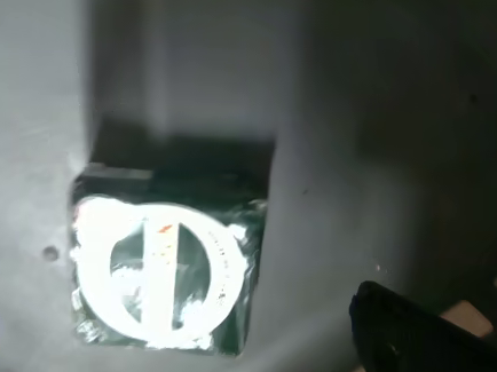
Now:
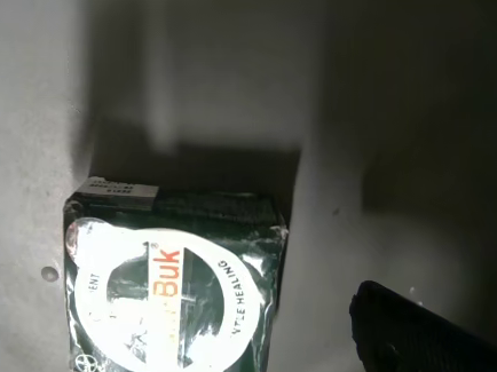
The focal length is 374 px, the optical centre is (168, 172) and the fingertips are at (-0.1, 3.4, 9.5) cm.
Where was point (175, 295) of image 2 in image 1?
[169, 264]
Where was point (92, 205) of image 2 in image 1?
[97, 185]
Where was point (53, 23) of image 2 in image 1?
[59, 22]
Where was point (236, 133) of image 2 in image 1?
[221, 124]
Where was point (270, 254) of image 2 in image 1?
[252, 224]
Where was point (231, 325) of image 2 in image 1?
[218, 290]
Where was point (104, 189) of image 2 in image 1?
[105, 173]
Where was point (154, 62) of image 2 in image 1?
[151, 54]
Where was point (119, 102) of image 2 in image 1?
[120, 93]
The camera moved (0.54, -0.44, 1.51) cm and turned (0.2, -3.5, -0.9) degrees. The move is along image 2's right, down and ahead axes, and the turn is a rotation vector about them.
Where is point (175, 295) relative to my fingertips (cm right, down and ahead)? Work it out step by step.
Same point in image 1: (169, 264)
Lens distortion: small
Corrected for the turn = (169, 264) rotated by (-0.2, 3.5, 0.9) degrees = (190, 266)
Shift in y = 266 − 295 = -29 px
Pixels from centre = 266 − 172 = 94 px
Depth = (focal length × move down − pixels from centre × move ahead) / shift = (374 × (-0.44) − 94 × 1.51) / (-29) = (-164.56 − 141.94) / (-29) = -306.5 / (-29) = 10.6 cm
Right of the camera = (x − centre x) × depth / focal length = (175 − 168) × 10.6 / 374 = 0.2 cm
Down from the camera = (y − centre y) × depth / focal length = (295 − 172) × 10.6 / 374 = 3.5 cm
Offset = (right, down, depth) − fingertips = (0.2, 3.5, 10.6) − (-0.1, 3.4, 9.5) = (0.3, 0.1, 1.1) cm
Is that point where the fingertips would close? maybe
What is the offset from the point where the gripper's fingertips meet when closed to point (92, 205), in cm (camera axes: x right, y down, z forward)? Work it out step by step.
Same point in image 1: (97, 185)
Lens distortion: small
Corrected for the turn = (97, 185) rotated by (-0.2, 3.5, 0.9) degrees = (120, 185)
Shift in x = 120 − 92 = 28 px
Pixels from centre = 120 − 168 = -48 px
Depth = (focal length × move right − pixels from centre × move ahead) / shift = (374 × 0.54 − (-48) × 1.51) / 28 = (201.96 − (-72.48)) / 28 = 274.44 / 28 = 9.8 cm
Right of the camera = (x − centre x) × depth / focal length = (92 − 168) × 9.8 / 374 = -2.0 cm
Down from the camera = (y − centre y) × depth / focal length = (205 − 172) × 9.8 / 374 = 0.9 cm
Offset = (right, down, depth) − fingertips = (-2.0, 0.9, 9.8) − (-0.1, 3.4, 9.5) = (-1.9, -2.5, 0.3) cm
Is that point where the fingertips would close? no
